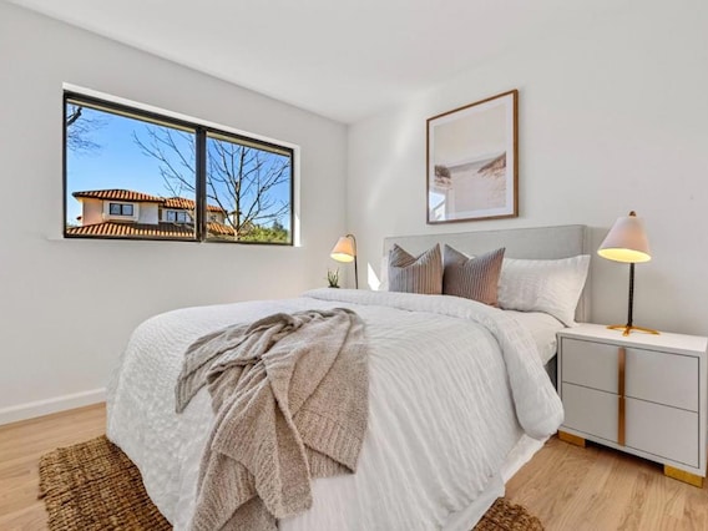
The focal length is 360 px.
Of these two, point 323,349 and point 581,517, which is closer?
point 323,349

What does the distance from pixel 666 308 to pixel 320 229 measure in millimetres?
2941

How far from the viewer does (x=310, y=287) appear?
387cm

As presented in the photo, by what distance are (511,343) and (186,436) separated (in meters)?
1.20

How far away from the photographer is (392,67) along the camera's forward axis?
2960mm

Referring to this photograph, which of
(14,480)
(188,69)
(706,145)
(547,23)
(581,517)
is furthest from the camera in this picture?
(188,69)

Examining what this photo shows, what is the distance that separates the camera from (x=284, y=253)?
3.67 m

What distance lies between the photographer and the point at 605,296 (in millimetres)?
2310

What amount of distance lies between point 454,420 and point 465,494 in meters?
0.22

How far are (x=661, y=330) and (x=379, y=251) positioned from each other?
2358mm

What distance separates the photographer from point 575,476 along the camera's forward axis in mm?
1667

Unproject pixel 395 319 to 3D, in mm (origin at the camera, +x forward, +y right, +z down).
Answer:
(1585, 181, 236)

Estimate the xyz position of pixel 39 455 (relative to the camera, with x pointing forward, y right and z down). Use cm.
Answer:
(187, -160, 96)

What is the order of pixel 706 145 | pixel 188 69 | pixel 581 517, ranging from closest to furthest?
1. pixel 581 517
2. pixel 706 145
3. pixel 188 69

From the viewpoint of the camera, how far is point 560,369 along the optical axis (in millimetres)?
1994

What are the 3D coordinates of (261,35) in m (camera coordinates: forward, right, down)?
(2.55, -0.65, -1.60)

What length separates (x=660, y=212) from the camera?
2107 mm

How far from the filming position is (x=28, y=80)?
2.32 m

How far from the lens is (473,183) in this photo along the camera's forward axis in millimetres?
2998

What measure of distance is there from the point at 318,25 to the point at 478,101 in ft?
4.51

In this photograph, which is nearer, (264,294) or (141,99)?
(141,99)

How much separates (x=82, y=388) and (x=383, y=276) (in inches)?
89.8

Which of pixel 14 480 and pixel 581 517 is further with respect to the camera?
pixel 14 480
